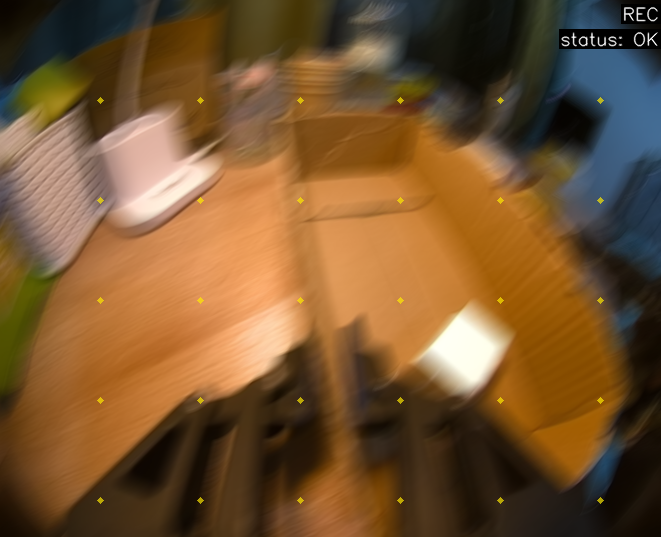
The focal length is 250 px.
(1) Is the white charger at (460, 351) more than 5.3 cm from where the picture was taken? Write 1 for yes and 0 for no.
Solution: 1
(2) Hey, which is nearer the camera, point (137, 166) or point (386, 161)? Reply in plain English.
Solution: Point (137, 166), by the look of it.
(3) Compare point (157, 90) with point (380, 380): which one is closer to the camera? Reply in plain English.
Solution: Point (380, 380) is the nearer one.
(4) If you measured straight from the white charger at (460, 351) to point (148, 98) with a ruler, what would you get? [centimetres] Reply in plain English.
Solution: Around 33.3 cm, point to point.
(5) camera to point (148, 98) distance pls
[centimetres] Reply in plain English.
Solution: Approximately 16.7 cm.
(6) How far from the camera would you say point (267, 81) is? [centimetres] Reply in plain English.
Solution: The depth is 17.9 cm.
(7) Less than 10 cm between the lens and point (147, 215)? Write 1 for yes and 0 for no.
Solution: 0
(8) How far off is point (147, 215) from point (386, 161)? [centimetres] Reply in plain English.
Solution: That's roughly 21.9 cm.
